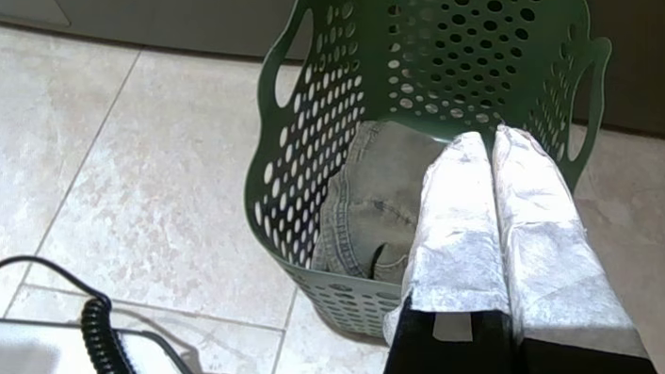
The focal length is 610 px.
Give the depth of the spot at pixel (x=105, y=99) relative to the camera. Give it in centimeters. about 94.4cm
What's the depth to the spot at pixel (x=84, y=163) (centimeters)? about 89.3cm
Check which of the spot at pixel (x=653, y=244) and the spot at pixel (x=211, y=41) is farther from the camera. the spot at pixel (x=211, y=41)
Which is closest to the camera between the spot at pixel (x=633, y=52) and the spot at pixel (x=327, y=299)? the spot at pixel (x=327, y=299)
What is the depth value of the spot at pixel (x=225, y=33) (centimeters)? about 90.3cm
